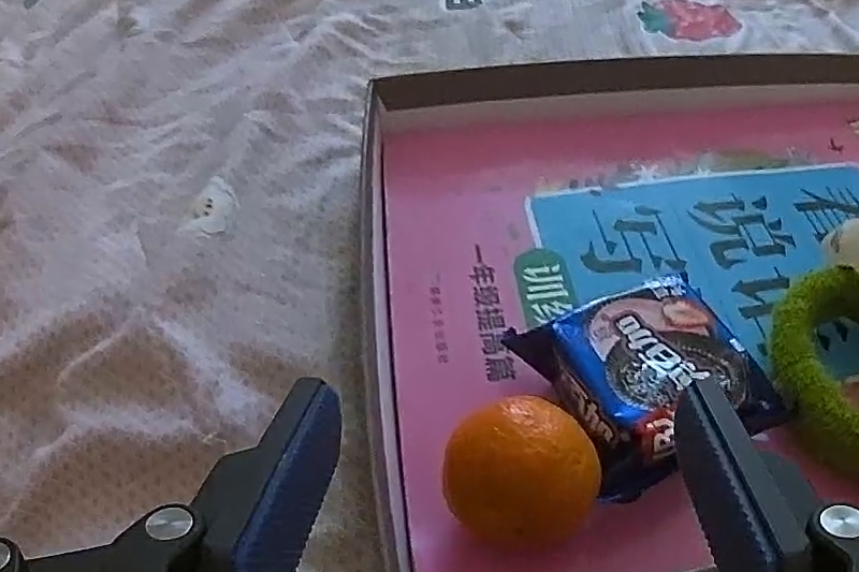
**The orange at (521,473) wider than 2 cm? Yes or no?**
Yes

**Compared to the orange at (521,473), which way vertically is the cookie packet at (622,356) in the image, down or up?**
up

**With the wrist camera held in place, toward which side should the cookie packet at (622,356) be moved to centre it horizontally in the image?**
left

